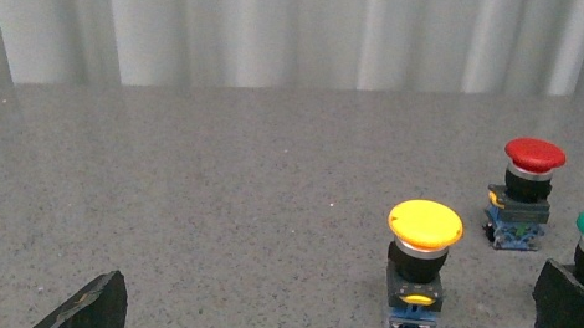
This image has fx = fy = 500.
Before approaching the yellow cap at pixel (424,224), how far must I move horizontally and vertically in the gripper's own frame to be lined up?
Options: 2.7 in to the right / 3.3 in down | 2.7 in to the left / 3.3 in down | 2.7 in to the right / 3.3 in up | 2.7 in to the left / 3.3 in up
2.7 in to the right / 3.3 in down
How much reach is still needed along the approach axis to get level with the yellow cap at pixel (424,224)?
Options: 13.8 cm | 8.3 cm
13.8 cm
